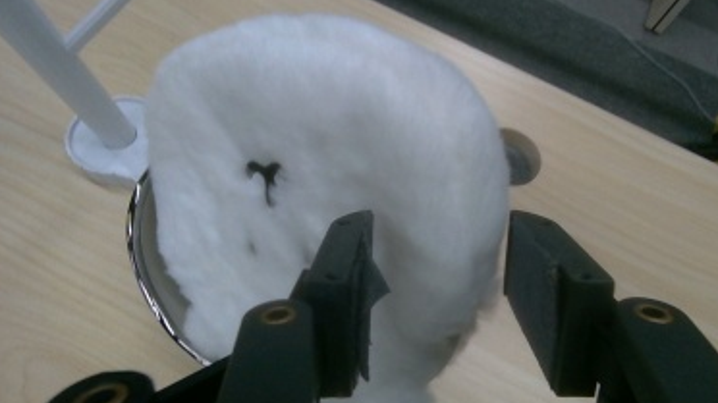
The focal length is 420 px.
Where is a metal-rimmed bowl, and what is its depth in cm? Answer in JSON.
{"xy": [168, 303], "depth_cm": 17.3}
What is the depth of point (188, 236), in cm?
16.2
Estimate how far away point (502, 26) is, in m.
1.403
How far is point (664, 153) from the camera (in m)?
0.326
